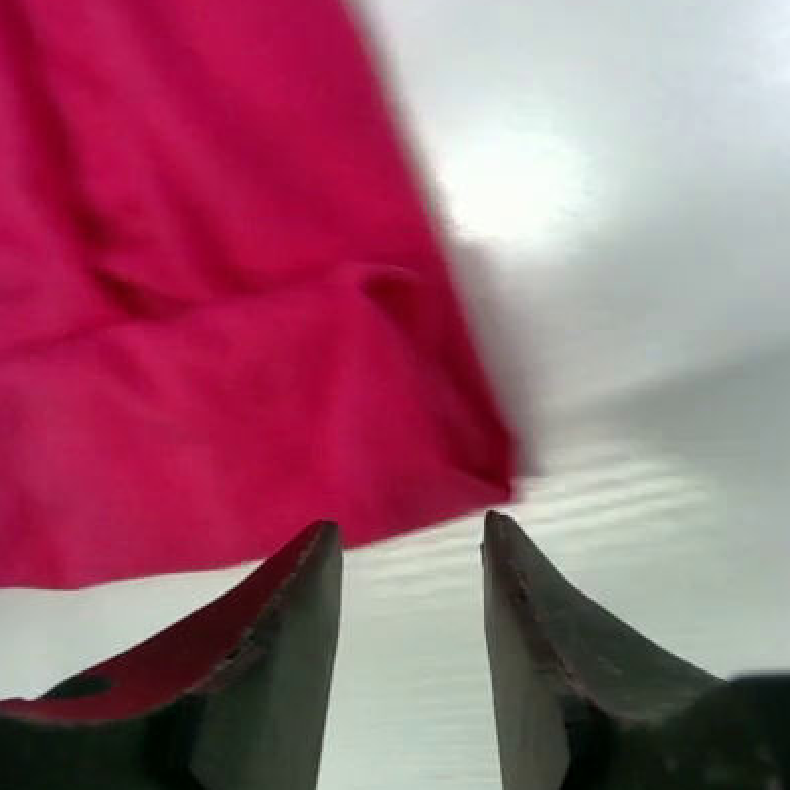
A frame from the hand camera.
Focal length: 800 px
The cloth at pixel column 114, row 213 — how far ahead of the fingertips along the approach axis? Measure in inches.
4.6 inches
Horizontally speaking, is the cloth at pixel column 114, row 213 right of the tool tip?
nope
